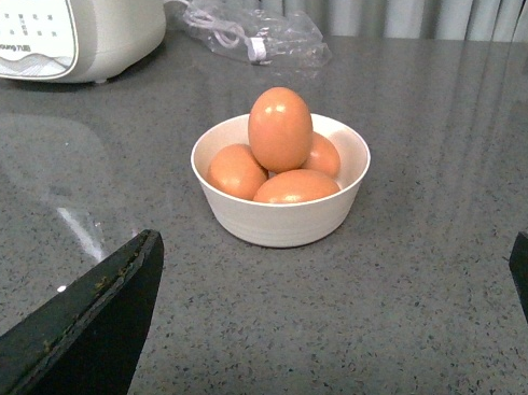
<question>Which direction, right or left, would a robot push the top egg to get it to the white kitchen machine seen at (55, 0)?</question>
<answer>Left.</answer>
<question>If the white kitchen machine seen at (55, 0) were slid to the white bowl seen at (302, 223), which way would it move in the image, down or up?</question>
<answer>Down.</answer>
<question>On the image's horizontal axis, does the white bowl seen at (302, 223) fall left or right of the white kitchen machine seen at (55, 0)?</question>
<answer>Right.</answer>
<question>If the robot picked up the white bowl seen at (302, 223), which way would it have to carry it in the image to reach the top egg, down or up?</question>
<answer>Up.</answer>
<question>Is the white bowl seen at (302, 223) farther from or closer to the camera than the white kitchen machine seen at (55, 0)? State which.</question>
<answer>Closer.</answer>
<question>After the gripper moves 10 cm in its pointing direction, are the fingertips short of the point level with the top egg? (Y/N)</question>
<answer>Y.</answer>
